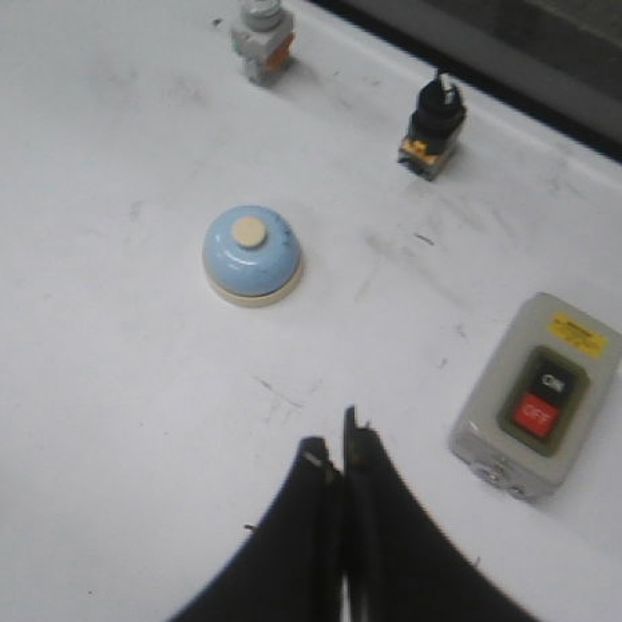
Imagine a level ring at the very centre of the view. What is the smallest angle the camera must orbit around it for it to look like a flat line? 67°.
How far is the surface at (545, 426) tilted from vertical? 86°.
